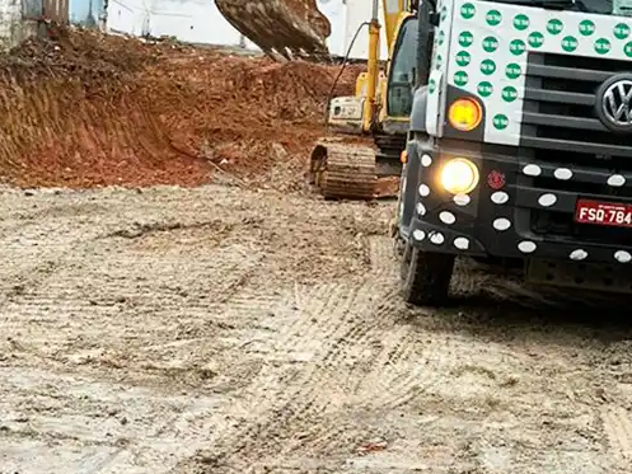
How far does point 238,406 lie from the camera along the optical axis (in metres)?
5.53

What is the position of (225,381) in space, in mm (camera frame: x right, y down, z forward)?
(-455, 743, 5937)

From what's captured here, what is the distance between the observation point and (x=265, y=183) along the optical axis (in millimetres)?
14003

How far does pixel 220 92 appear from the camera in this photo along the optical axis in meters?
18.4

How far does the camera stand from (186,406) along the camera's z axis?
553 centimetres

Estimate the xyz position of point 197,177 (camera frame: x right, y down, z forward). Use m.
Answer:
(-1.49, -0.78, 14.41)

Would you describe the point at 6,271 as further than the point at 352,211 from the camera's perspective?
No

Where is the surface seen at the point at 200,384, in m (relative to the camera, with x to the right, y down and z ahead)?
(-0.58, 0.75, 5.89)

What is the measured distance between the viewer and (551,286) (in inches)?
283

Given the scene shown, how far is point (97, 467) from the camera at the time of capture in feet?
15.5

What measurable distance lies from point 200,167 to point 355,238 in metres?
5.34

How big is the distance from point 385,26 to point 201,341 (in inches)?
233

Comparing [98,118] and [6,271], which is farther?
[98,118]

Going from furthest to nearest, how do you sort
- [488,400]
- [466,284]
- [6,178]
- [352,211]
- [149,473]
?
[6,178] → [352,211] → [466,284] → [488,400] → [149,473]

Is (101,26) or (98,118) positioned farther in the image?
(101,26)

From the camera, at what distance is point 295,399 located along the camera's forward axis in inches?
223

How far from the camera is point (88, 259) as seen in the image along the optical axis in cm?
903

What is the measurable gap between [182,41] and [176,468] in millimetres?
24049

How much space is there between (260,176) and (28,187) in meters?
2.84

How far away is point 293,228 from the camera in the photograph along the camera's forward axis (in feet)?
34.7

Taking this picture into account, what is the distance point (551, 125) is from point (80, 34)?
15071 mm

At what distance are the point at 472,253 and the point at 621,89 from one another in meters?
1.31

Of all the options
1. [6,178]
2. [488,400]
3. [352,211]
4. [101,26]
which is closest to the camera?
[488,400]
